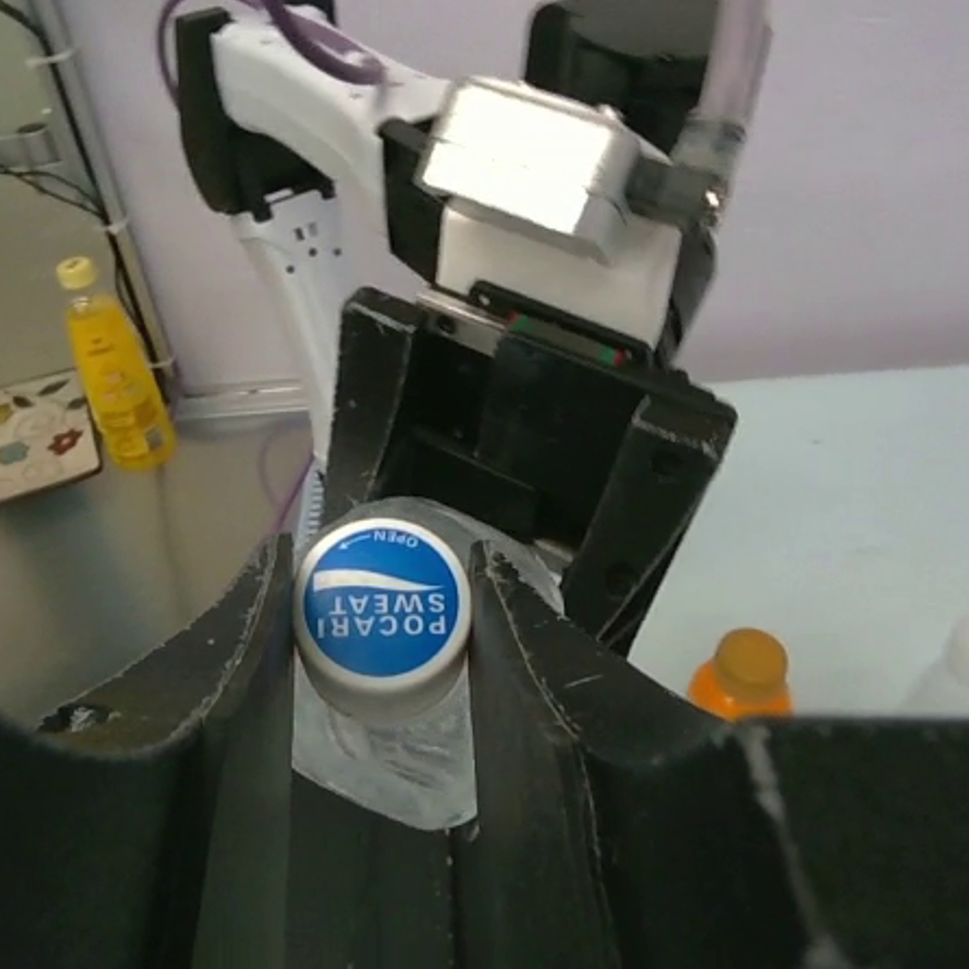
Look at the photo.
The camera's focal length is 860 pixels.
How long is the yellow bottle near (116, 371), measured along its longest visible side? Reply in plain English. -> Physically, the yellow bottle near (116, 371) is about 8.7 inches in length.
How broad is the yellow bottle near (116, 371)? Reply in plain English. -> The yellow bottle near (116, 371) is approximately 2.5 inches in width.
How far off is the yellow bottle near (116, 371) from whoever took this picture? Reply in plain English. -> The camera's distance to the yellow bottle near (116, 371) comes out to 31.6 inches.
